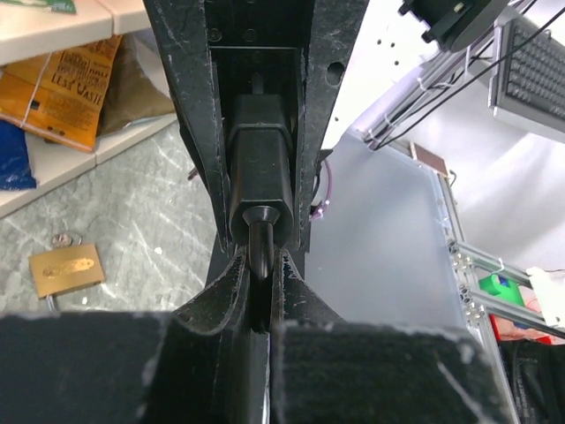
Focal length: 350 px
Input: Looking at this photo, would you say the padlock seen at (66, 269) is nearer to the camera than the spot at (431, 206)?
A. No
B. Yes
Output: B. Yes
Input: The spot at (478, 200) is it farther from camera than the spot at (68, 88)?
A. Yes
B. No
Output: A. Yes
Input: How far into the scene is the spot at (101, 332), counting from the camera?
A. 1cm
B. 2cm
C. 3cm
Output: C. 3cm
